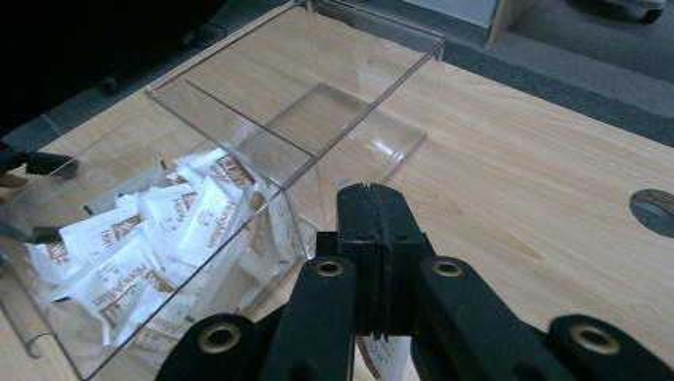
| lens-to-point at <366, 299> distance | 81 mm. |
| depth reading for the point at <361, 81> | 381 mm. |
| depth at the point at <447, 289> | 65 mm. |
| the point at <442, 135> distance from lens | 361 mm. |
| farther from lens, the point at <442, 69> or the point at <108, 315> | The point at <442, 69>. |
| true distance the point at <442, 69> to the point at <447, 289> | 415 mm. |
